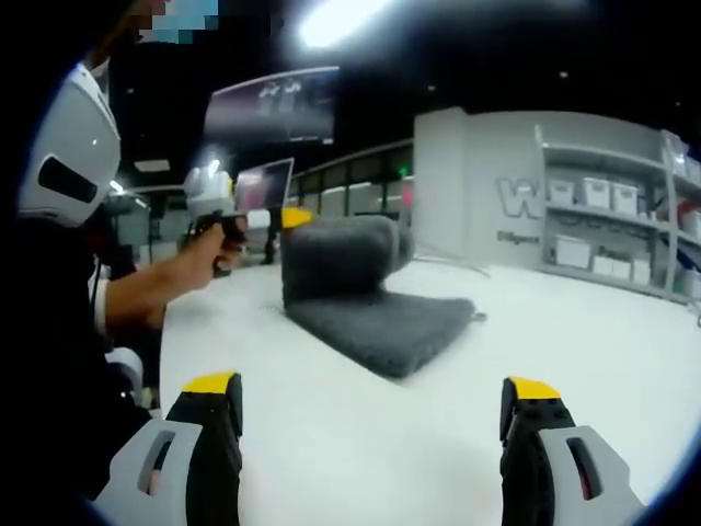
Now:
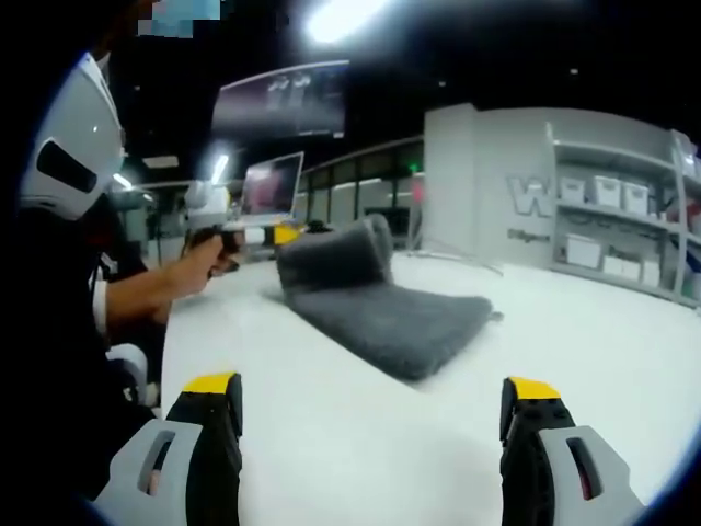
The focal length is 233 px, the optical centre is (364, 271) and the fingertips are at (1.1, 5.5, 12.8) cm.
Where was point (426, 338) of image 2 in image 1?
[408, 338]
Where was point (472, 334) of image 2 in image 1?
[454, 334]
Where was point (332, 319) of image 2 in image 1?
[322, 321]
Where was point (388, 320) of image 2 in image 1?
[373, 321]
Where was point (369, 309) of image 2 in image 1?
[356, 310]
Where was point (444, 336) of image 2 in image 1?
[425, 336]
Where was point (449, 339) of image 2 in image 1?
[431, 338]
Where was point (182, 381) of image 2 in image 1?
[181, 382]
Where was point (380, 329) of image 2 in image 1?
[366, 329]
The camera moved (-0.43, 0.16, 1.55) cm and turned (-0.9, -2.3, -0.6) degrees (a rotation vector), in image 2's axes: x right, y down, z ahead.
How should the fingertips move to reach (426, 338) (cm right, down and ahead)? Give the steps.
Match in image 1: (408, 338)
Lens distortion: small
With the camera's turn undone = (408, 338) rotated by (0.9, 2.3, 0.6) degrees = (417, 335)
Parallax in x = 417 − 426 = -9 px, too small to triangulate
Depth by eye ≈ 20.6 cm
Right of the camera ≈ 5.8 cm
Down from the camera ≈ 6.3 cm
From the fingertips = (right, down, depth) − fingertips = (5.8, 6.3, 20.6) − (1.1, 5.5, 12.8) = (4.7, 0.8, 7.8) cm
Between the fingers? no
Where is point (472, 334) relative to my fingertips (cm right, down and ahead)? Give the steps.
Match in image 1: (454, 334)
Lens distortion: small
With the camera's turn undone = (454, 334) rotated by (0.9, 2.3, 0.6) degrees = (464, 332)
Parallax in x = 464 − 472 = -8 px, too small to triangulate
Depth by eye ≈ 23.5 cm
Right of the camera ≈ 12.2 cm
Down from the camera ≈ 7.2 cm
From the fingertips = (right, down, depth) − fingertips = (12.2, 7.2, 23.5) − (1.1, 5.5, 12.8) = (11.1, 1.7, 10.7) cm
Between the fingers? no
